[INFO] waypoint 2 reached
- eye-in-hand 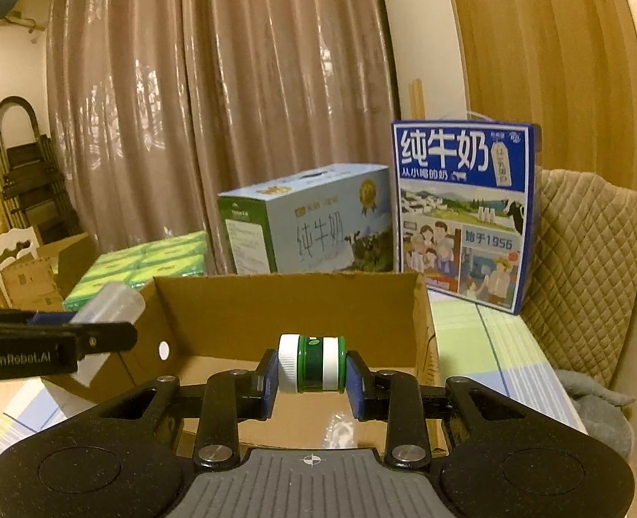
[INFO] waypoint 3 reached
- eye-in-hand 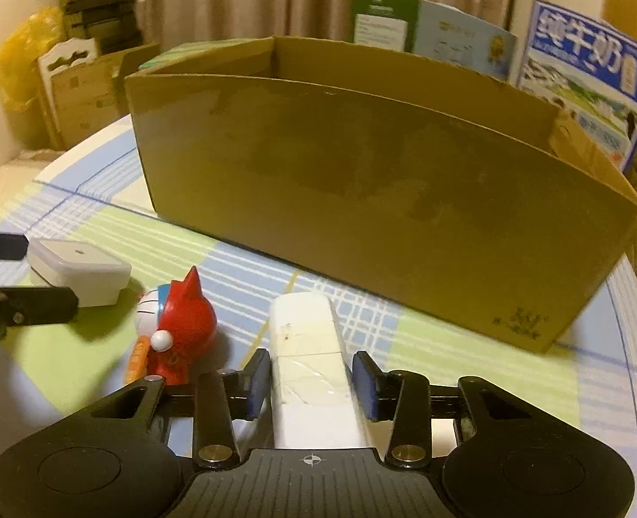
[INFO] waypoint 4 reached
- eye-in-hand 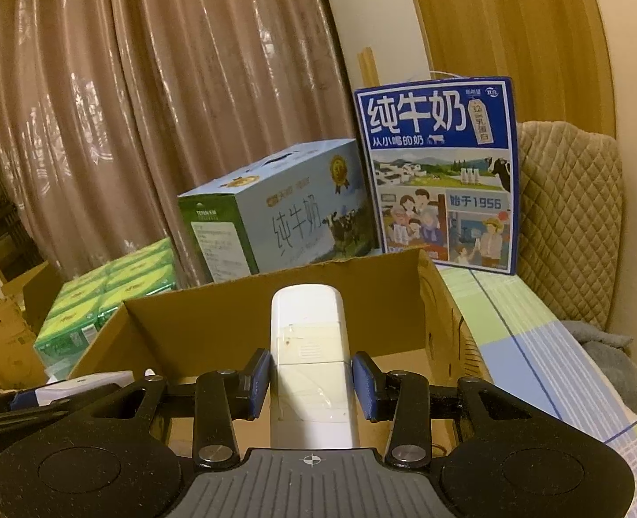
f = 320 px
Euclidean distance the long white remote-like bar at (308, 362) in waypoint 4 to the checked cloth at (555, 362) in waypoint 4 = 12 in
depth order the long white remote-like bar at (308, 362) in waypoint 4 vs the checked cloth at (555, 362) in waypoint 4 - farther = the checked cloth
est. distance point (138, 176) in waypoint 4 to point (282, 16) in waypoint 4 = 36 in
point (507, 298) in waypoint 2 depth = 17 in
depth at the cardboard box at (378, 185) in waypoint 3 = 6 in
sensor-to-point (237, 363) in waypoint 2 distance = 16 in
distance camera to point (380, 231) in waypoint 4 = 21 in
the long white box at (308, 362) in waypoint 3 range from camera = 5 in
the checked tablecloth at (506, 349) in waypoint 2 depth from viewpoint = 15 in
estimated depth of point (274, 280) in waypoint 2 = 14 in
